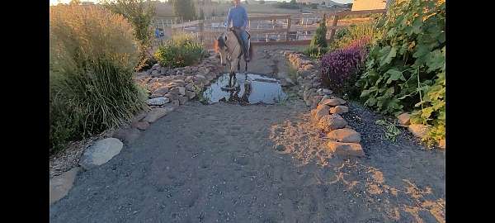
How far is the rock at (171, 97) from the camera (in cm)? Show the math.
Opposite edges: (164, 95), (178, 98)
Physical size ≈ 26.0 cm
Size in pixels = sqrt((178 - 164)^2 + (98 - 95)^2) = 14 px
Focal length ≈ 250 px
Depth = focal length * physical size / size in pixels = 250 * 26.0 / 14 = 464.3 cm
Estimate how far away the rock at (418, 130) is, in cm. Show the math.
Opposite edges: (408, 128), (427, 128)
Physical size ≈ 23.5 cm
Size in pixels = 427 - 408 = 19 px
Depth = focal length * physical size / size in pixels = 250 * 23.5 / 19 = 309.2 cm
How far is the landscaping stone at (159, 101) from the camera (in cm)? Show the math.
Opposite edges: (146, 101), (169, 101)
Physical size ≈ 38.0 cm
Size in pixels = 169 - 146 = 23 px
Depth = focal length * physical size / size in pixels = 250 * 38.0 / 23 = 413.0 cm
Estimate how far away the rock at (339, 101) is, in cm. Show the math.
Opposite edges: (332, 97), (347, 102)
Physical size ≈ 24.0 cm
Size in pixels = sqrt((347 - 332)^2 + (102 - 97)^2) = 16 px
Depth = focal length * physical size / size in pixels = 250 * 24.0 / 16 = 375.0 cm
